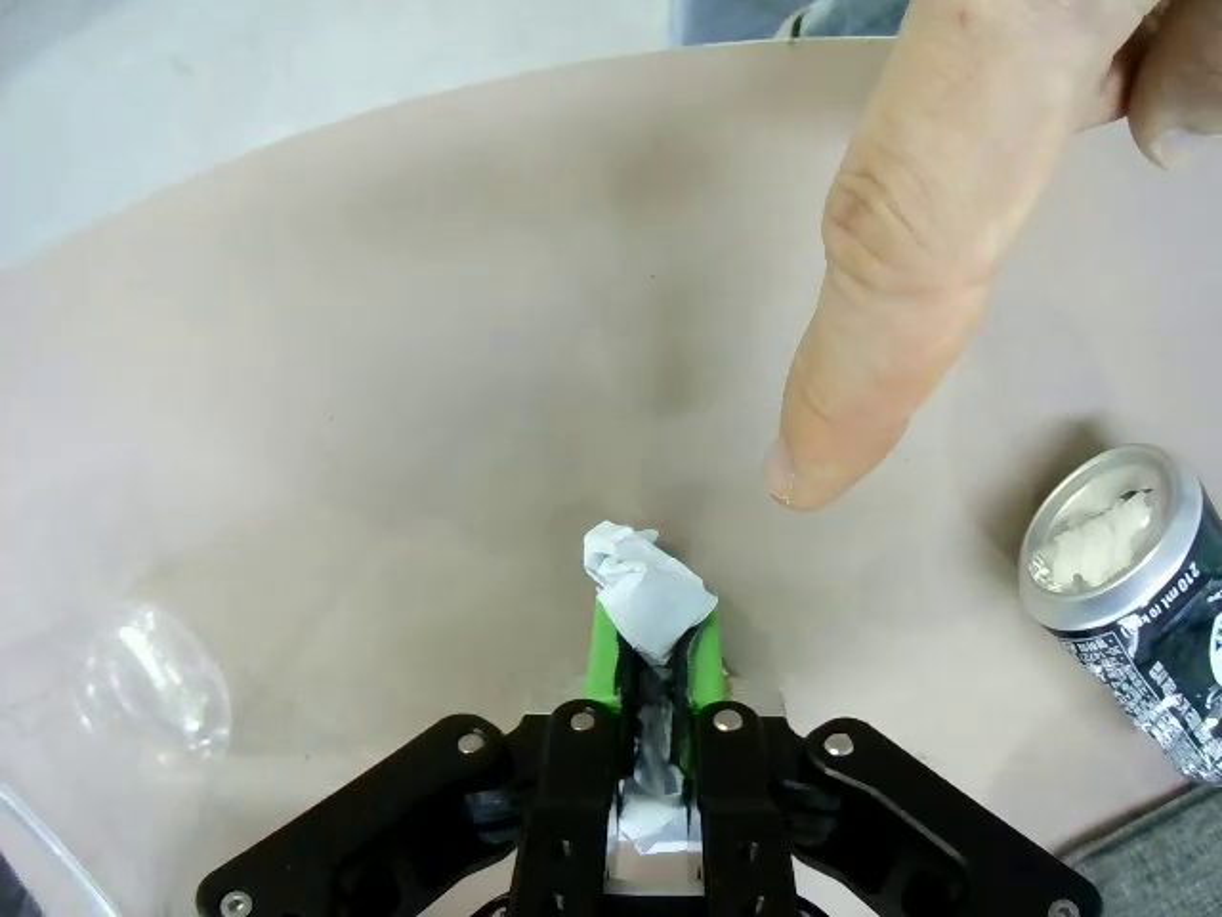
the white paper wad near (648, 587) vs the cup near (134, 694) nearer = white paper wad
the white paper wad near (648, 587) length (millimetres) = 30
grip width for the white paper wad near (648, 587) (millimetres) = 18
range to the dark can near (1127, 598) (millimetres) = 111
